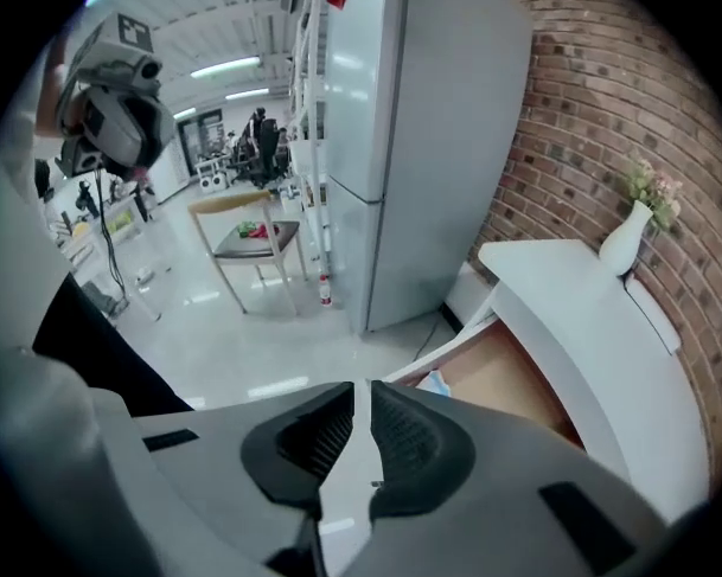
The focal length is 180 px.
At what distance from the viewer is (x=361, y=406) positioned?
0.742m

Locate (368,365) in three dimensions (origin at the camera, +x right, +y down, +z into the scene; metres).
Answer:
(0.037, 0.401, 0.891)

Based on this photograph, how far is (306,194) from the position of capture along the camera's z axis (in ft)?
6.088

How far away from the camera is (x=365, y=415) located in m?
0.717

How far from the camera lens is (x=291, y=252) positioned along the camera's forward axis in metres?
1.542

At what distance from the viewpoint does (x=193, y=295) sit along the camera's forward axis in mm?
1124

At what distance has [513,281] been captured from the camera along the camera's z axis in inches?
7.07

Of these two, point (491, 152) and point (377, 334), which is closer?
point (491, 152)

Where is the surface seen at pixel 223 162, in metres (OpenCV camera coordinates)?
(-3.438, -3.175, 3.330)

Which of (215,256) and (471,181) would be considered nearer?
(471,181)

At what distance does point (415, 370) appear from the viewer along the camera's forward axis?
0.294 meters

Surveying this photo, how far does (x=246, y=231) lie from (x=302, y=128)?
1.292 m

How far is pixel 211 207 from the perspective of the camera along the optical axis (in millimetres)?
528

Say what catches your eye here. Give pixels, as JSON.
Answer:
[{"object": "vase", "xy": [630, 239]}]

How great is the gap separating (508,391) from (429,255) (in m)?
0.572

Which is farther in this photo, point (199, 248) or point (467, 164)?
point (199, 248)

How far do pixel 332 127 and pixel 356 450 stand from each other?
1.309 metres

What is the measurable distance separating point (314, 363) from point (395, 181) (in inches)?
34.35
